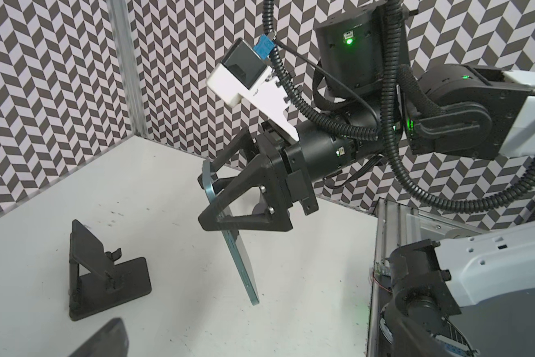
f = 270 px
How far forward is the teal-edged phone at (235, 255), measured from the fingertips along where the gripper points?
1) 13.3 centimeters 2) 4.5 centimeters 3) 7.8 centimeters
1) 13.3 centimeters
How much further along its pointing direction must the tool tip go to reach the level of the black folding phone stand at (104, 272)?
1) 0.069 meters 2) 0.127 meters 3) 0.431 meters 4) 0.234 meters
4) 0.234 meters
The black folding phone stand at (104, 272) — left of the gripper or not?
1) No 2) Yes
2) Yes
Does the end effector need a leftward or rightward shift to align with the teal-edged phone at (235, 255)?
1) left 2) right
1) left
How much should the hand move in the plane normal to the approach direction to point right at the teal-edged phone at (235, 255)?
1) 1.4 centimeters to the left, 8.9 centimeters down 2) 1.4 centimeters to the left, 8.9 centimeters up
1) 1.4 centimeters to the left, 8.9 centimeters down
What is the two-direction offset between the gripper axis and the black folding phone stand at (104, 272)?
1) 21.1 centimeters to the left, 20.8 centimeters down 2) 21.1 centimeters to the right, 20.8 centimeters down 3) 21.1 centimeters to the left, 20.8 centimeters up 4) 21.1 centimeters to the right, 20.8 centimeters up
1) 21.1 centimeters to the left, 20.8 centimeters down
